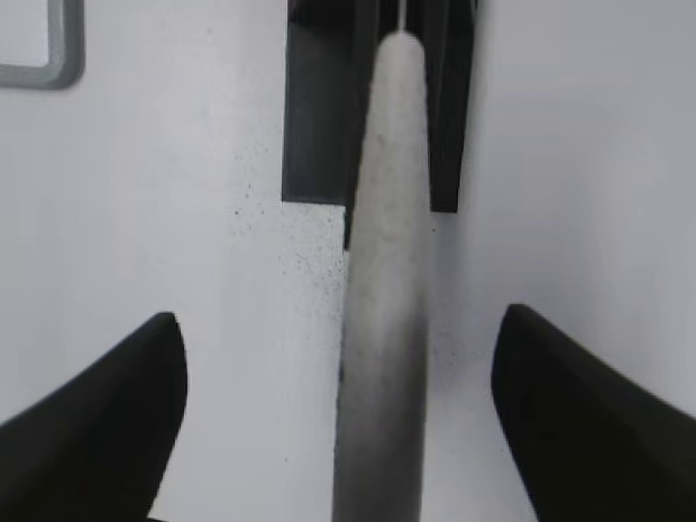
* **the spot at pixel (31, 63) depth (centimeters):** 23.1
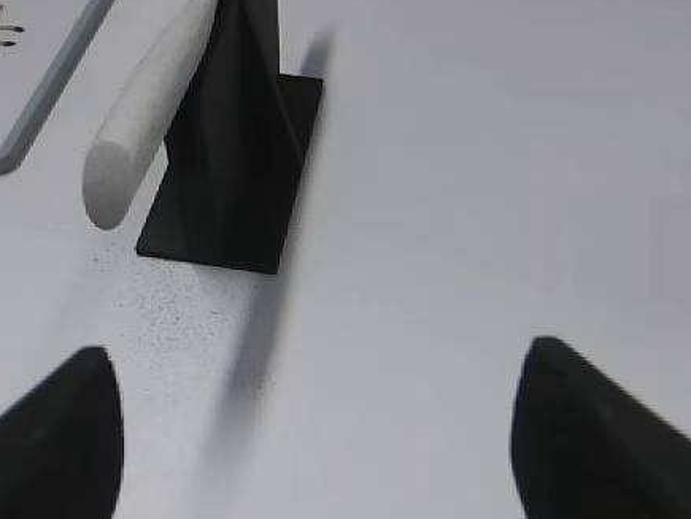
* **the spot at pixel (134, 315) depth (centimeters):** 40.1
